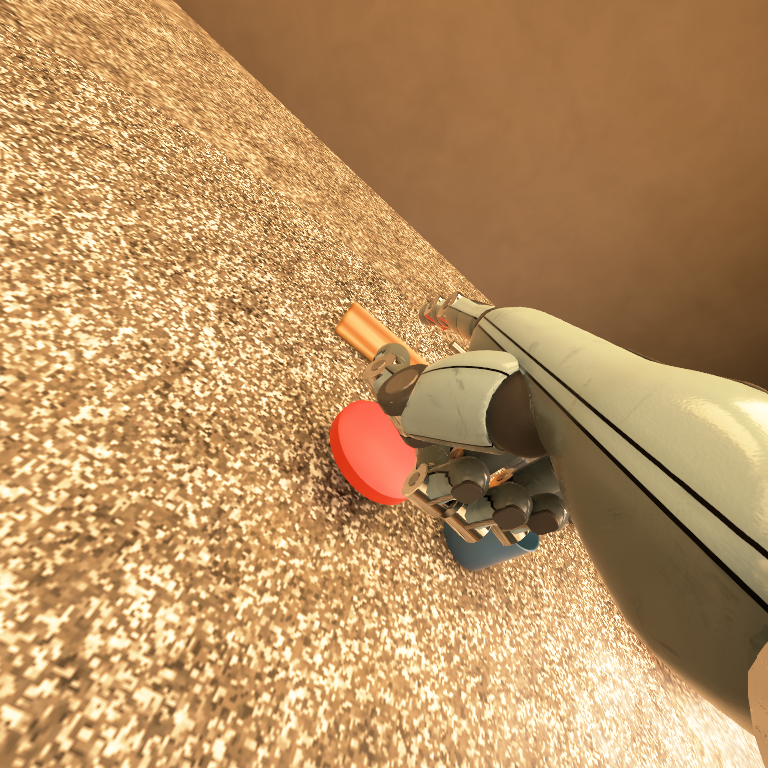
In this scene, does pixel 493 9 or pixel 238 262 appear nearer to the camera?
pixel 238 262

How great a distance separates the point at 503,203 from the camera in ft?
10.907

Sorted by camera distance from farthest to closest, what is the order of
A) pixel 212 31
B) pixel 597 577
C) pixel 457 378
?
pixel 212 31, pixel 597 577, pixel 457 378

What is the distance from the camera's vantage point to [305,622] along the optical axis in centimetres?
29.0

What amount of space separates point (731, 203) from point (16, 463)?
4248 millimetres

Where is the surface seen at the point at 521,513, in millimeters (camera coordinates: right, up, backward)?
(47, -44, -135)

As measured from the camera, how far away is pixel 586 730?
1.334 ft

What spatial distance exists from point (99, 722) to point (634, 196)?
3.965 meters

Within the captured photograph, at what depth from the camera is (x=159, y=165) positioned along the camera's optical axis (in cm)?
51.1

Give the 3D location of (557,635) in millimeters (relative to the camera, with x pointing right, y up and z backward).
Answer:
(205, -297, -467)

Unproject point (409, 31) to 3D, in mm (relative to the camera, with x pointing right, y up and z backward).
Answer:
(183, 2533, -2844)

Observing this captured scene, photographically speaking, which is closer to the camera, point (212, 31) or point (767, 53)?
point (767, 53)

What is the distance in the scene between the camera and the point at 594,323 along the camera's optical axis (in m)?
3.722

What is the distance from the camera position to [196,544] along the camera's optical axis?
274 mm

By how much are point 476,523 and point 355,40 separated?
3813 millimetres

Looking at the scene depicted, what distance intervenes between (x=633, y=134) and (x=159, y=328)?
3.723 m

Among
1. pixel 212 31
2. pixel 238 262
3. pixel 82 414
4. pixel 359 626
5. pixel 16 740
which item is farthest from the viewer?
pixel 212 31

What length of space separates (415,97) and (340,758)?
3723 mm

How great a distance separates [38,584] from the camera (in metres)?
0.213

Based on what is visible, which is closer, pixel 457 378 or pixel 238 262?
pixel 457 378

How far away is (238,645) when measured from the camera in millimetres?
255

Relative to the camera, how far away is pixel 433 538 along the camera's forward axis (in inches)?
16.89

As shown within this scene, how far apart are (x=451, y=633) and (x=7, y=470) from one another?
36.4cm
